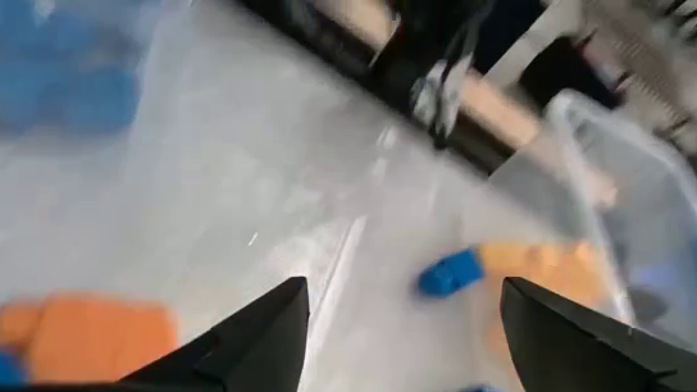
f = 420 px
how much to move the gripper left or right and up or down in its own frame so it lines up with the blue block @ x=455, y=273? Right by 6.9 cm / down by 11.0 cm
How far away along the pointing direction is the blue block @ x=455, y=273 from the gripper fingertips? 23.5 cm
